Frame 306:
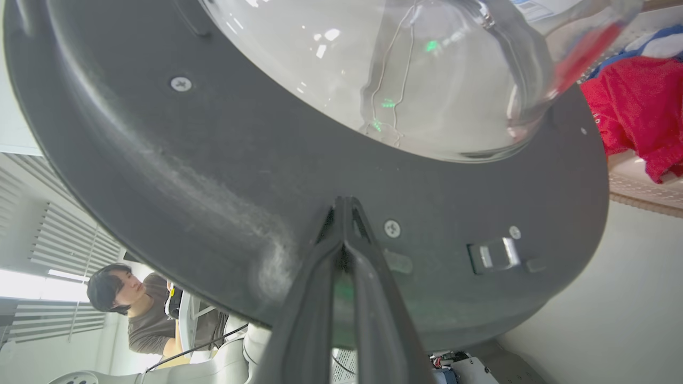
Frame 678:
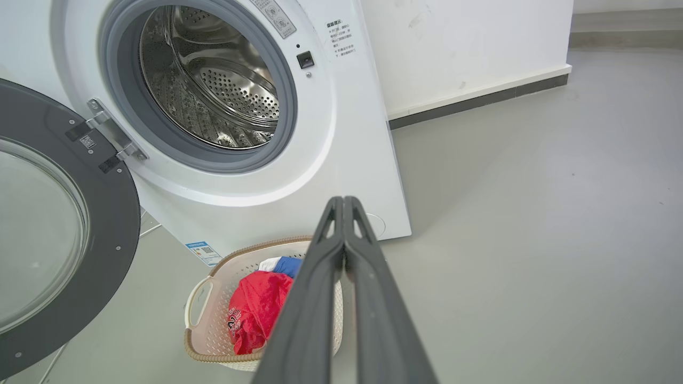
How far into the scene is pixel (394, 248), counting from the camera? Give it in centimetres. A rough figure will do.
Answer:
68 cm
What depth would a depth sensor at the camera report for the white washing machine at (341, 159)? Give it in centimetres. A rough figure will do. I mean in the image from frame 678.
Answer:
51 cm
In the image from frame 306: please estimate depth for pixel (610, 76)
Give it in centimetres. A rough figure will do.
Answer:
34 cm
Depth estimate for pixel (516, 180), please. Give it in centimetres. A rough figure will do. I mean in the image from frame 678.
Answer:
72 cm
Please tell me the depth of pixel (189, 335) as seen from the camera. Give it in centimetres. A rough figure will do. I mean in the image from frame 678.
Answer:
49 cm
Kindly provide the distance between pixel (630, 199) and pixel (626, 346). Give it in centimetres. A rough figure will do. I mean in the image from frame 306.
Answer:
23 cm
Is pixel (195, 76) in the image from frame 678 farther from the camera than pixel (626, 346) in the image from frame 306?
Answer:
Yes
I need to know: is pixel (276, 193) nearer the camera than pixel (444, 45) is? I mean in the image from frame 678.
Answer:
Yes
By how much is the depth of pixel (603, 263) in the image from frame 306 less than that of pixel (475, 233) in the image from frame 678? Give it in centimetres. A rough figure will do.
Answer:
20 cm
